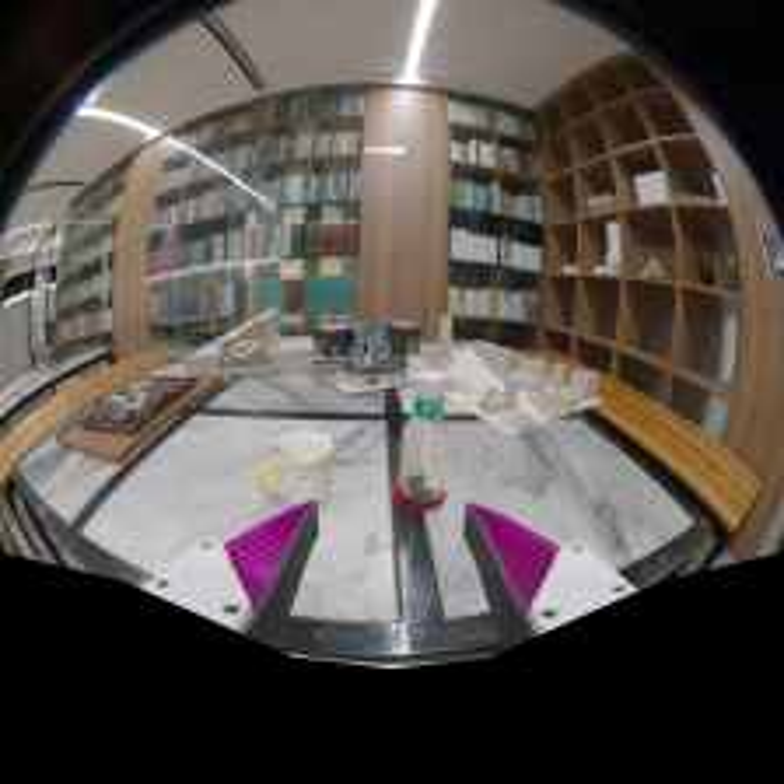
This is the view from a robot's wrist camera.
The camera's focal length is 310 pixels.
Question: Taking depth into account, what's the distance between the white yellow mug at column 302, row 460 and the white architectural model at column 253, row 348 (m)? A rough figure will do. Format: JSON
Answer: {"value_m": 0.78}

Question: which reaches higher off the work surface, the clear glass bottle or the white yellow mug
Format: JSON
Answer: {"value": "clear glass bottle"}

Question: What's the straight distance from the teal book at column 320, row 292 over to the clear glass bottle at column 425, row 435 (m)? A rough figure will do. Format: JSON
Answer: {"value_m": 2.33}

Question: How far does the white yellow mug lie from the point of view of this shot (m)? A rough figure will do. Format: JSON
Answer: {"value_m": 0.50}

